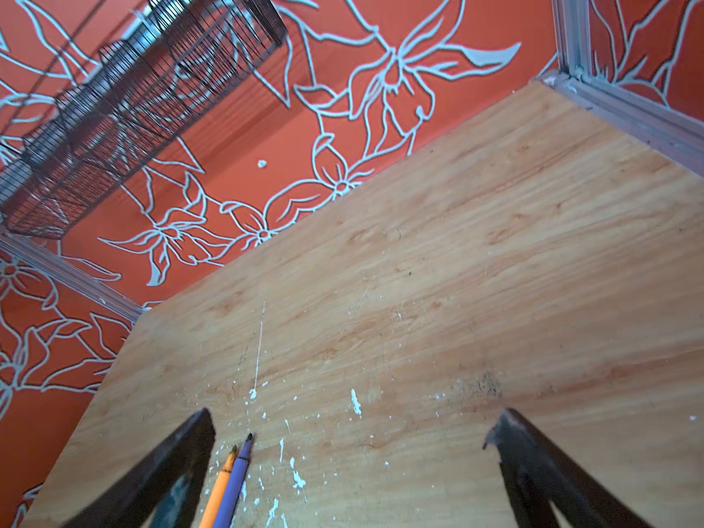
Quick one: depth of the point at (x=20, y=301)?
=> 707 mm.
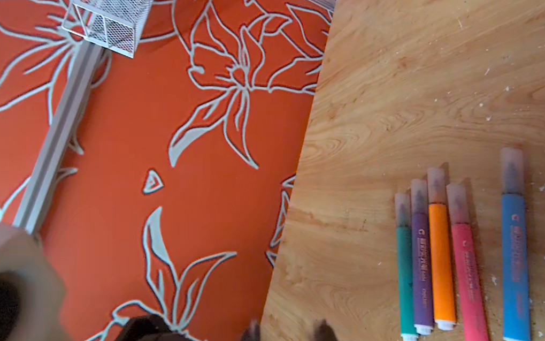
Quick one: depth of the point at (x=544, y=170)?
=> 257 mm.
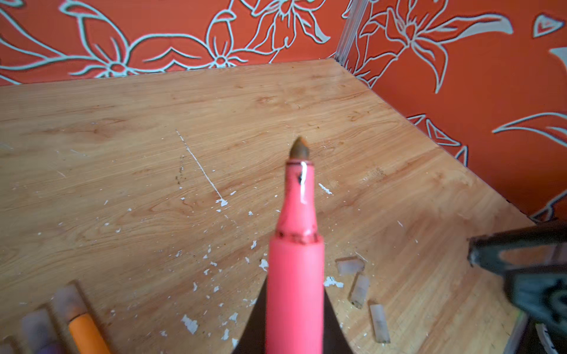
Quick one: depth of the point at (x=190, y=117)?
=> 395 mm.
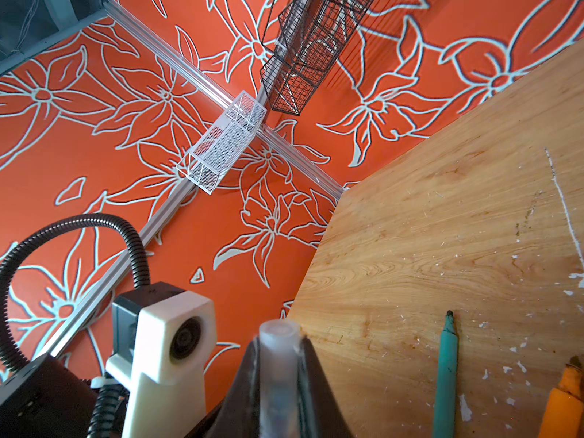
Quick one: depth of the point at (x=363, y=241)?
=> 552 mm.
